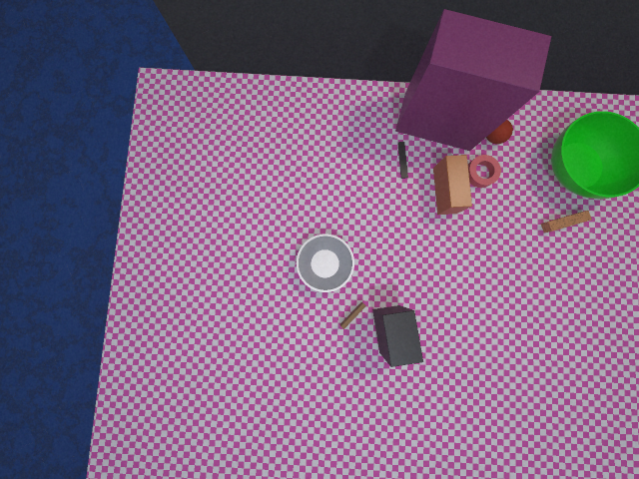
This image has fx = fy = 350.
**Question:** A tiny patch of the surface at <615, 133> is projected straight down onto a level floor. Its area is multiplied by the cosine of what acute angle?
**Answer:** 69°.

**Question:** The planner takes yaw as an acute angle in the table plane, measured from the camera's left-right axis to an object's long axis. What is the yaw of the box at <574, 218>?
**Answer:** 16°.

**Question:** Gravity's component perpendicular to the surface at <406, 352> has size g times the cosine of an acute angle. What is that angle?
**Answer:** 0°.

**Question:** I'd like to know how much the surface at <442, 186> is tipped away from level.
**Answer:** 90°.

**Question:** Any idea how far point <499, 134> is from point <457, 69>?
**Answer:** 210 millimeters.

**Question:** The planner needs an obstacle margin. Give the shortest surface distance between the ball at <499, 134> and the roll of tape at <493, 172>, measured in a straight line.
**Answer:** 25 millimeters.

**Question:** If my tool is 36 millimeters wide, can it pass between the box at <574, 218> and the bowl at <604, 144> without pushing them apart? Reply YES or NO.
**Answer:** NO.

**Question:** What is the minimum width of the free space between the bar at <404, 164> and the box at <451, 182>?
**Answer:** 47 millimeters.

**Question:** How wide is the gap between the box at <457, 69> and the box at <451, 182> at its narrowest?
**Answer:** 38 millimeters.

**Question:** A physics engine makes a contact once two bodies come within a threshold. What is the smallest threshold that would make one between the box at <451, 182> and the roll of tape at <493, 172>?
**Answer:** 23 millimeters.

